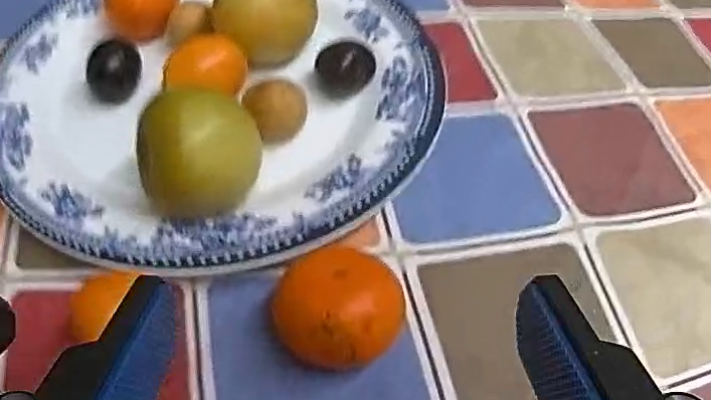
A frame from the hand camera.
[request] Does the large orange at (336, 306) span more than 2 centimeters in width?
[reply] Yes
[request] Which vertical direction in the image is the blue-and-white plate at (17, 120) from the large orange at (336, 306)? Answer up or down.
[reply] Up
[request] Relative to the blue-and-white plate at (17, 120), is the large orange at (336, 306) on the left or the right in the image?
[reply] Right
